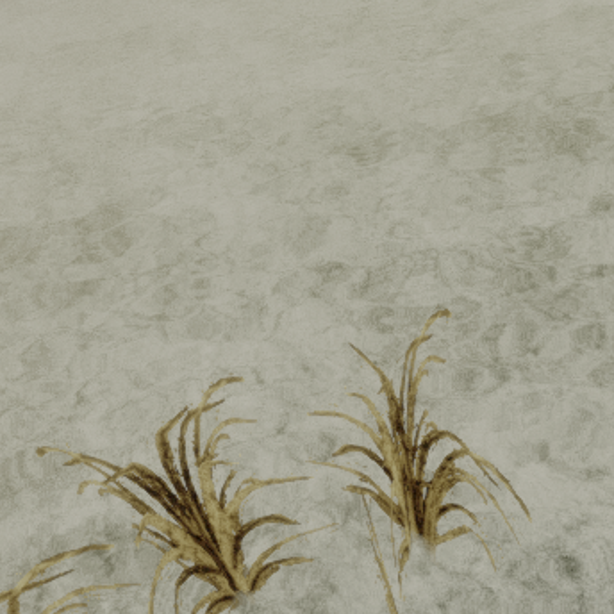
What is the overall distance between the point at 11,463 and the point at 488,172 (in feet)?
14.8

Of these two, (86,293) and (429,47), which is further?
(429,47)

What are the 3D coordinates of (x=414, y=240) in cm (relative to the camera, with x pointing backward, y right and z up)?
(-474, 87, 57)

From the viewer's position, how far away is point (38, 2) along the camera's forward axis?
11.2 metres

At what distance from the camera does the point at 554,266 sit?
432 centimetres

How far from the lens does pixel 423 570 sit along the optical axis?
3081 mm

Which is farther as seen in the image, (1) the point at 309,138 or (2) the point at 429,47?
(2) the point at 429,47

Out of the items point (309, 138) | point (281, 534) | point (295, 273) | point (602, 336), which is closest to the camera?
point (281, 534)

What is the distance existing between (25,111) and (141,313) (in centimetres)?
498

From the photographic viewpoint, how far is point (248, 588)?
2892 millimetres

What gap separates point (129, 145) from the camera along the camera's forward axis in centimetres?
658

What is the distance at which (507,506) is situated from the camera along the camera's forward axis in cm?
324

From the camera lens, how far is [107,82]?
7.92 metres

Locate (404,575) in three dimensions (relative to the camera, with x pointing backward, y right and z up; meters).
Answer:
(-3.08, 0.48, -1.36)

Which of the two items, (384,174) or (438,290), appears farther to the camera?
(384,174)

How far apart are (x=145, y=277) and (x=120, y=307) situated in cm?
37

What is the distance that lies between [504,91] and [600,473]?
423 cm

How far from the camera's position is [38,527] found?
11.6 feet

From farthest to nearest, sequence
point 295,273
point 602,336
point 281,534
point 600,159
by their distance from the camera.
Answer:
1. point 600,159
2. point 295,273
3. point 602,336
4. point 281,534

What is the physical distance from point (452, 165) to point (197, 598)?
410 cm

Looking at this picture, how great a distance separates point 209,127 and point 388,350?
391cm

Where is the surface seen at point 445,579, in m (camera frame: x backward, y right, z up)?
(-3.04, 0.68, -1.35)

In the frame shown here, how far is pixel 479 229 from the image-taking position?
15.4 ft
